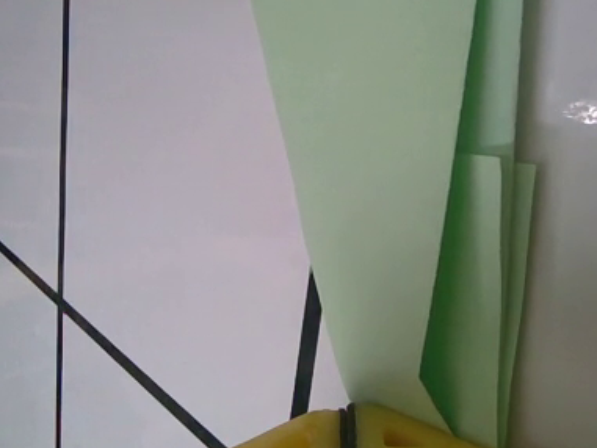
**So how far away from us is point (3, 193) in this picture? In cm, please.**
20.8

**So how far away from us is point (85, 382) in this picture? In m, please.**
0.176

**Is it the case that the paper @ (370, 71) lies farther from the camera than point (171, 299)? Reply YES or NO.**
NO.

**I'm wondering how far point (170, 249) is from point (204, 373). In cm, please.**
2.7

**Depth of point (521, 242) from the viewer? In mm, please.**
72

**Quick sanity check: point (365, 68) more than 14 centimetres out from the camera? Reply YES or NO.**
NO.

